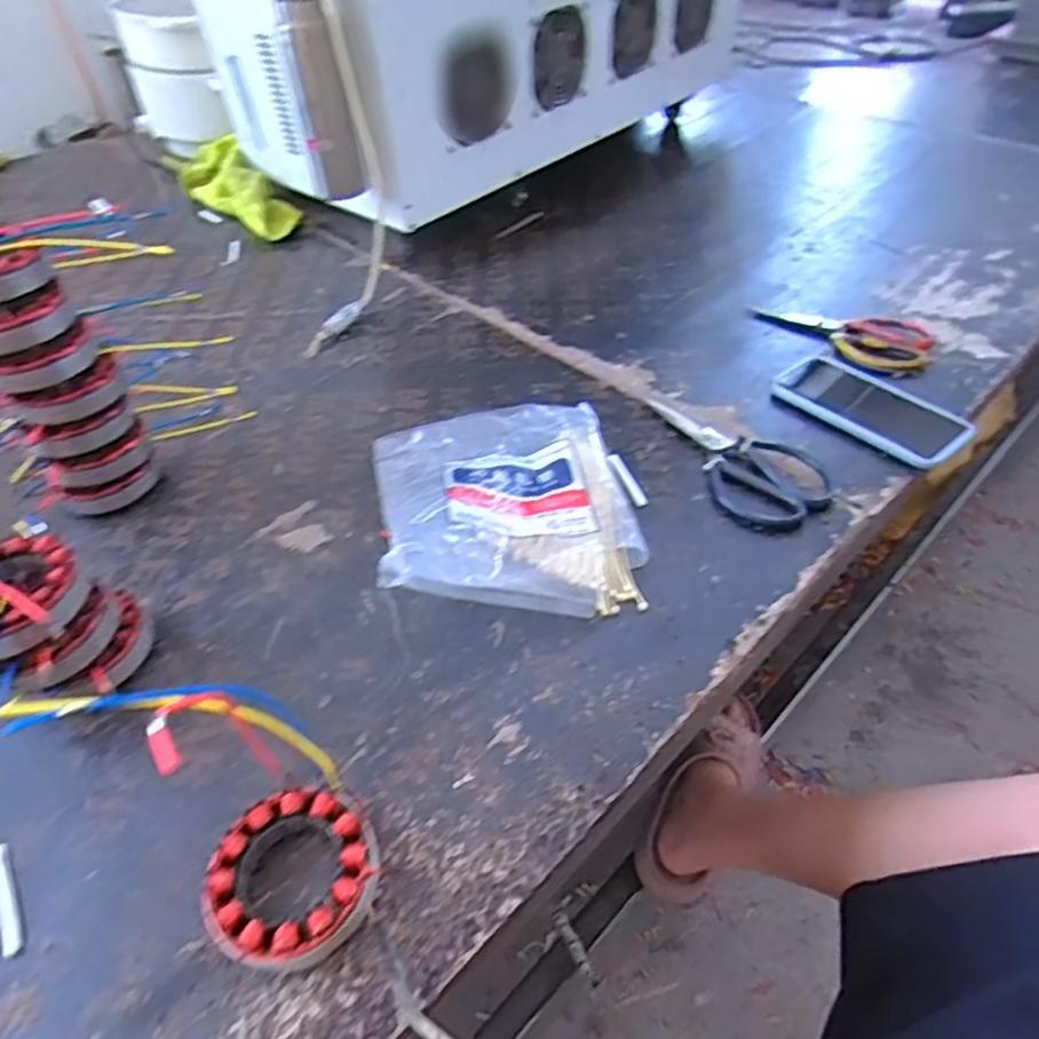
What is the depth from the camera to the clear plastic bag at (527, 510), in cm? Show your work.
Edges: (379, 560), (648, 560)
Physical span across the view ≈ 21.9 cm
Span in pixels = 648 - 379 = 269 px
Focal length ≈ 710 px
Distance = focal length × physical span / span in pixels = 710 × 21.9 / 269 = 57.8 cm
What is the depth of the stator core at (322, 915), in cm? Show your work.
Edges: (292, 787), (292, 972)
Physical span across the view ≈ 10.2 cm
Span in pixels = 972 - 787 = 185 px
Distance = focal length × physical span / span in pixels = 710 × 10.2 / 185 = 39.1 cm
